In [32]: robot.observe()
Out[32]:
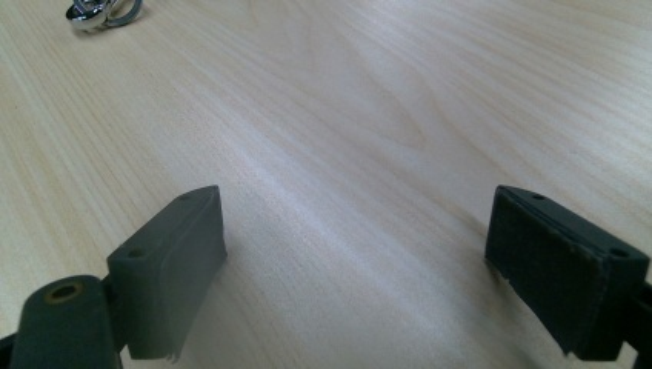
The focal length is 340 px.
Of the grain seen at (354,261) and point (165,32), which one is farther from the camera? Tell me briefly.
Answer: My answer is point (165,32).
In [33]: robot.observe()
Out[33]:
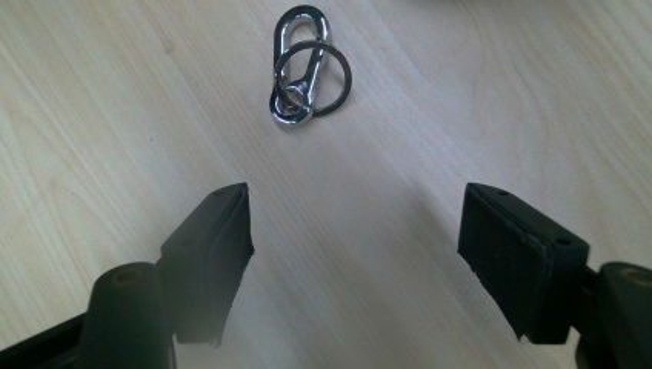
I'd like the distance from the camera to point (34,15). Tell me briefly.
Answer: The depth is 15.4 cm.
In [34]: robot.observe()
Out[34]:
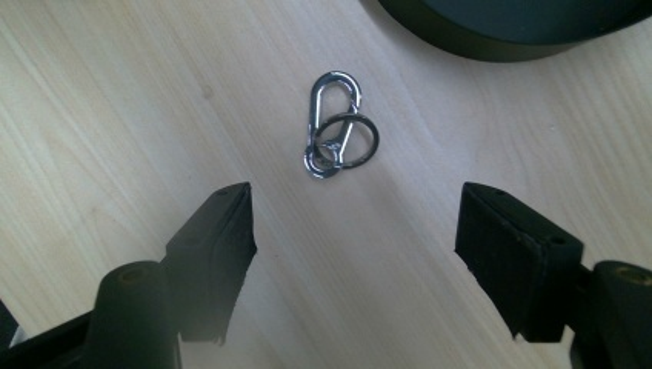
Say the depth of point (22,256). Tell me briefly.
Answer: Maybe 16.7 cm.
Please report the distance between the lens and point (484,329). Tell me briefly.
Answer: Looks like 16.7 cm.
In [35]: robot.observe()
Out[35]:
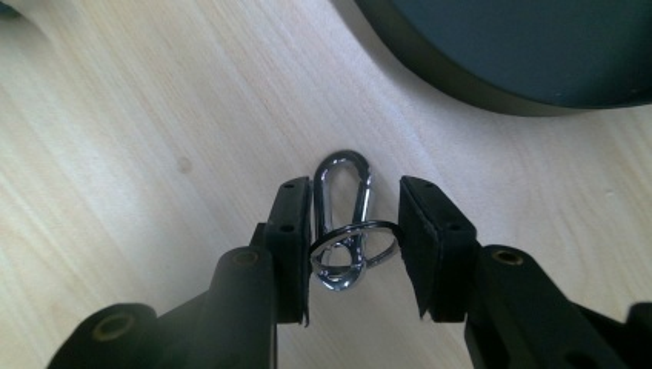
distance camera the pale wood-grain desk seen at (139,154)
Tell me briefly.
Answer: 13.1 cm from the camera.
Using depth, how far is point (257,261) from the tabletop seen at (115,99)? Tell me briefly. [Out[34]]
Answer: 10.3 cm
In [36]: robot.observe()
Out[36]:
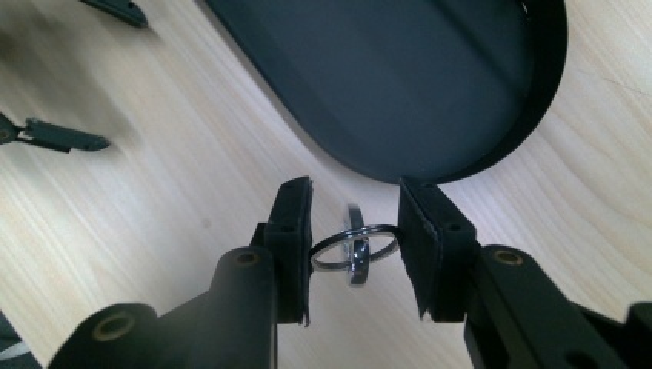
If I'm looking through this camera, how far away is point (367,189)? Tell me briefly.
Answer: Its depth is about 21.0 cm.
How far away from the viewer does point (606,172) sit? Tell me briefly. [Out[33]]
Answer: The depth is 12.7 cm.
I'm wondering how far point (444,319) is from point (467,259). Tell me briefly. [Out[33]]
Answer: I get 4.9 cm.
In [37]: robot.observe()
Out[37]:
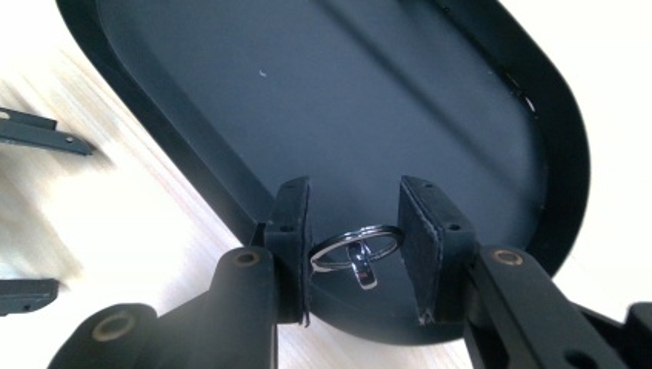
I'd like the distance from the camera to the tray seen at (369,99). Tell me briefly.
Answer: Somewhere near 17.6 cm.
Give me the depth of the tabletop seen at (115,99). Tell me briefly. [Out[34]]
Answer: 15.9 cm from the camera.
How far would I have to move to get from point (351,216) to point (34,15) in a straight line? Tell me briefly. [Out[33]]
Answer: About 17.2 cm apart.
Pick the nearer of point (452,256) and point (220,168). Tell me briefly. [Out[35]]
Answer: The nearer one is point (452,256).
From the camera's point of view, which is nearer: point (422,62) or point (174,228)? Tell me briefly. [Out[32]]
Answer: Point (174,228) is in front.
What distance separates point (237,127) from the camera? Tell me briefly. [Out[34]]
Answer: Somewhere near 15.9 cm.
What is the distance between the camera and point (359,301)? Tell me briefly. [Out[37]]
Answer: That's 17.7 cm.
